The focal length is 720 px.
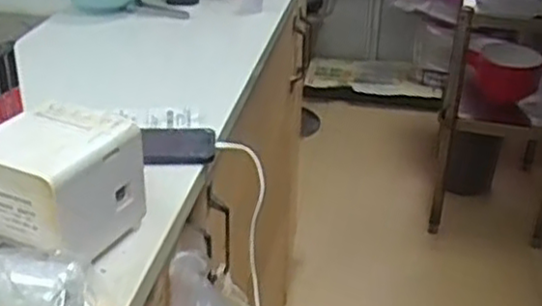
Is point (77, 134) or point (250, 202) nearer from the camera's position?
point (77, 134)

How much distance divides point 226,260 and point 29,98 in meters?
0.647

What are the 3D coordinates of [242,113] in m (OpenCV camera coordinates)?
(-0.063, -0.089, 1.649)

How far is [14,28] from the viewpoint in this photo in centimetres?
198.8

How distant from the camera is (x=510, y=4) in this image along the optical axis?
2.162 m

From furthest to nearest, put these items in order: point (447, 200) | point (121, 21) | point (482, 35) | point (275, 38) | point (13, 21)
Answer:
point (447, 200), point (482, 35), point (13, 21), point (275, 38), point (121, 21)

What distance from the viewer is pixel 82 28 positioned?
4.380ft

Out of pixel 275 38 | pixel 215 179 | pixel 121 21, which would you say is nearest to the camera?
pixel 215 179

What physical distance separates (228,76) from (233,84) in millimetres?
25

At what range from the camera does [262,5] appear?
1.354 metres

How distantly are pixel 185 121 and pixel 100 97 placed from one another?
0.545 metres

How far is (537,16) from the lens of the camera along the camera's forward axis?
210.4 centimetres

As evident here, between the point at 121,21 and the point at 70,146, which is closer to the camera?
the point at 70,146

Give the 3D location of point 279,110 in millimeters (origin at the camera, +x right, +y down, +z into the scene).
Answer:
(20, -98, 1690)

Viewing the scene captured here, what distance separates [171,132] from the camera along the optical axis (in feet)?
2.965

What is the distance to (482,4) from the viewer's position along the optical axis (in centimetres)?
212.1

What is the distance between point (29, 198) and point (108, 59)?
2.629ft

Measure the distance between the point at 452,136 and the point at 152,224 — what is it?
1711 millimetres

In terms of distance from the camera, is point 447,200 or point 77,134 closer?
point 77,134

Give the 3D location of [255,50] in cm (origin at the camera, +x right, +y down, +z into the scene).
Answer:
(-2.9, -19.4, 138.5)

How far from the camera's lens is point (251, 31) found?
133.9cm

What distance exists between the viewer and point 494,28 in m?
2.219

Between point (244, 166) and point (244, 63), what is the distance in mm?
528
